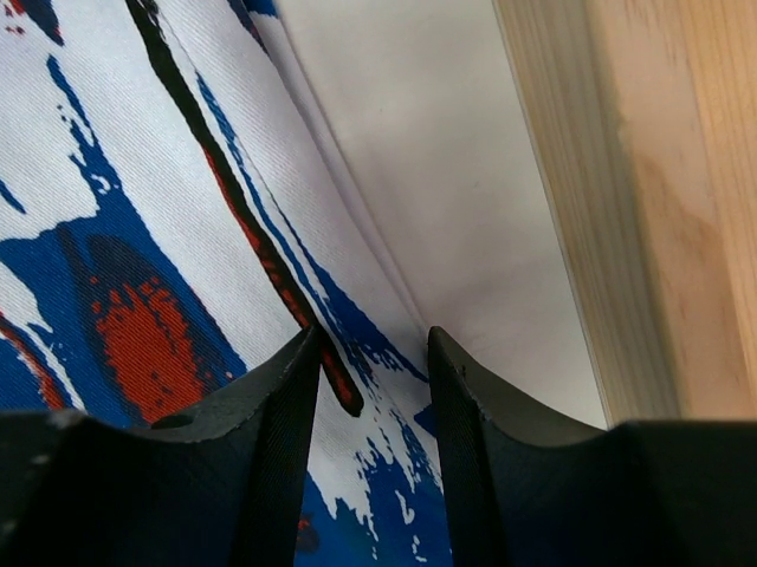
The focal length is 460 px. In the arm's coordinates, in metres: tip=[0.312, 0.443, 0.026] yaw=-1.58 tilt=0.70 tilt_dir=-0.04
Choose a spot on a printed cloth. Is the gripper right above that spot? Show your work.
Printed cloth: at (131, 236)
Going straight down, the gripper lands at: (371, 336)
Error right in the picture ≈ -0.074 m
Error up in the picture ≈ 0.032 m
Picture right, in the arm's axes = (cos(yaw), sin(yaw)) = (cos(-1.58), sin(-1.58)) = (-0.009, -1.000)
Picture up, in the arm's axes = (-sin(yaw), cos(yaw)) = (1.000, -0.009)
Move = error right · picture right + error up · picture up = -0.074 · (-0.009, -1.000) + 0.032 · (1.000, -0.009) = (0.033, 0.074) m
New position = tip + move = (0.312, 0.443) + (0.033, 0.074) = (0.345, 0.517) m
Distance to move = √(0.033² + 0.074²) = 0.081 m
Lined up (within 0.02 m)? 0.081 ≥ 0.02, so no
